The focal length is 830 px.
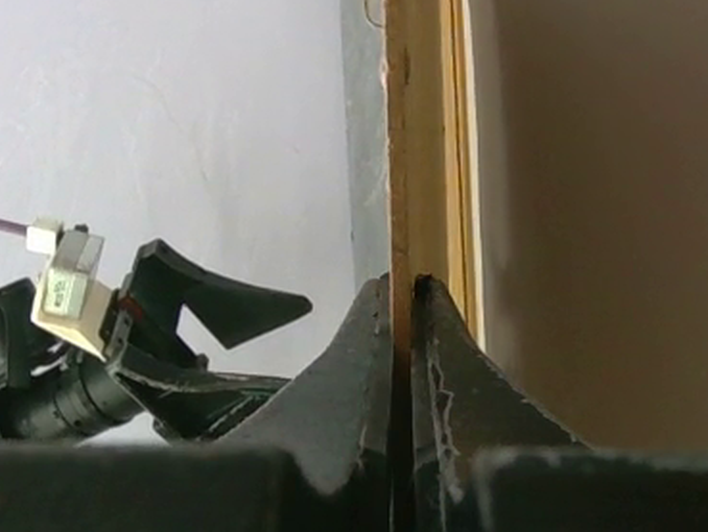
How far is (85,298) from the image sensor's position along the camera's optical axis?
523mm

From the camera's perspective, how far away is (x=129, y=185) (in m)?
0.89

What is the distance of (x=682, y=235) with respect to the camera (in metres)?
0.24

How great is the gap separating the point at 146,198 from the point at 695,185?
0.73 metres

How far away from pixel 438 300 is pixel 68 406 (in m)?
0.49

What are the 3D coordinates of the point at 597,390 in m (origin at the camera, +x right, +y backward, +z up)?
(0.091, -0.306, -0.046)

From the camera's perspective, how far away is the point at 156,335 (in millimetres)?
572

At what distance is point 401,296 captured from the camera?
0.12 metres

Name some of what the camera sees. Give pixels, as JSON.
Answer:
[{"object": "thin board", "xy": [407, 27]}]

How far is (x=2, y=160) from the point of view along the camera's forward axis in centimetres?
86.5

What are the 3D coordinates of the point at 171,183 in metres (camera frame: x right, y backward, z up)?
(-0.192, -0.896, 0.089)

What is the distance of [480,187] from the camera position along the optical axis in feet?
1.39

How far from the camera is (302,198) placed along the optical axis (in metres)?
0.92

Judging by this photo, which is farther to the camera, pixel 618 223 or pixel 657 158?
pixel 618 223

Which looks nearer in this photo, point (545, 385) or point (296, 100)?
point (545, 385)

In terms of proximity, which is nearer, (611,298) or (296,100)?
(611,298)

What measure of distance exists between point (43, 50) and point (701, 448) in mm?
801
